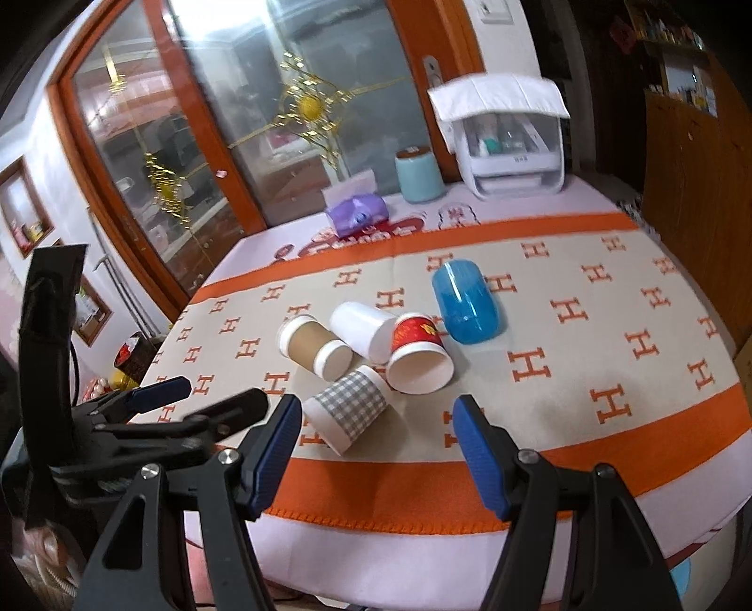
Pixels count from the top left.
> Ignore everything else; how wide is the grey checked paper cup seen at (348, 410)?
roughly 5.9 cm
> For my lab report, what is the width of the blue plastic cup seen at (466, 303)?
Probably around 6.8 cm.
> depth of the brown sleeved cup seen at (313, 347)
Close to 34.9 cm.
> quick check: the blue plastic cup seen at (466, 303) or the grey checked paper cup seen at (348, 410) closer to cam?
Should be the grey checked paper cup.
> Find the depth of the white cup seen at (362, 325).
Estimated at 35.1 cm.
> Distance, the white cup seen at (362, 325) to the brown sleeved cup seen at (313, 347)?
Straight line: 6.7 cm.
